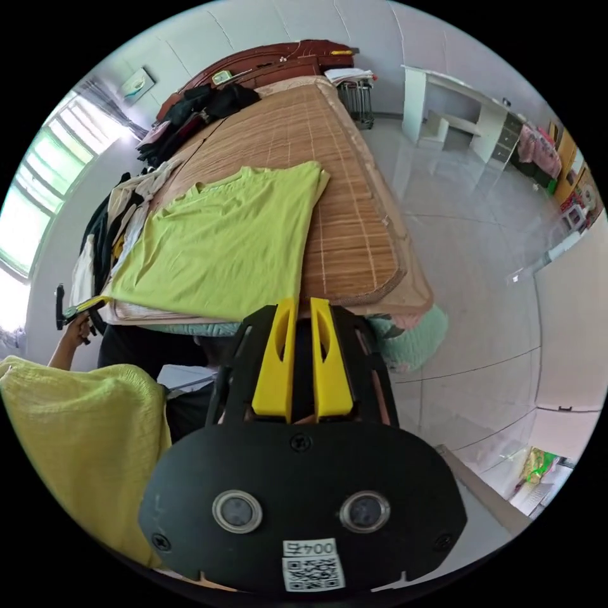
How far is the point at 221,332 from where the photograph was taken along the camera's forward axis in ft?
0.974

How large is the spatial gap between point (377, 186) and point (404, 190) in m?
0.972

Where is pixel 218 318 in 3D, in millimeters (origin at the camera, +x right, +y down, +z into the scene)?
(-136, 17, 255)

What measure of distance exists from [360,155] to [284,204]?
253 mm

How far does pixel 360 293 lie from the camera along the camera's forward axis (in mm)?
222

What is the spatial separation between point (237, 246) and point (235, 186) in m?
0.229

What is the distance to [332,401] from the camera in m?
0.062

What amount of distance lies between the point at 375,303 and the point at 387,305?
0.019 metres

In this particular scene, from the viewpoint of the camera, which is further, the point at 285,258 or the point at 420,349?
the point at 420,349

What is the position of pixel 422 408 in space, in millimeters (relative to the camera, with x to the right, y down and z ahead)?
(537, 461, 628)

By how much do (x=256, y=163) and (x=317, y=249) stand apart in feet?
1.338

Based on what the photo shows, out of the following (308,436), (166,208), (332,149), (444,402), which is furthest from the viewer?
(444,402)

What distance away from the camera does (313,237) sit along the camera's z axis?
0.261 m

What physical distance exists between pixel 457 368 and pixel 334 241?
0.875 meters

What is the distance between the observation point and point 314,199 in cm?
27.8

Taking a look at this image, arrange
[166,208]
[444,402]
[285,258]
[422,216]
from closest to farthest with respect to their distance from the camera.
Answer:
[285,258], [166,208], [444,402], [422,216]

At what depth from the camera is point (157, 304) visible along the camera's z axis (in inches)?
11.21

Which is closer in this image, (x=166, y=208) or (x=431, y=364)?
(x=166, y=208)

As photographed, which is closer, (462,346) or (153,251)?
(153,251)

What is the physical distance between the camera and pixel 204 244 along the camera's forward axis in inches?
12.50

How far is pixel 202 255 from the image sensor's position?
0.302m

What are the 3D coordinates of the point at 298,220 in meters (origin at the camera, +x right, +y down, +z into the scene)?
(-0.011, -0.137, 0.259)

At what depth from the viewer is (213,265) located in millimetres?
280
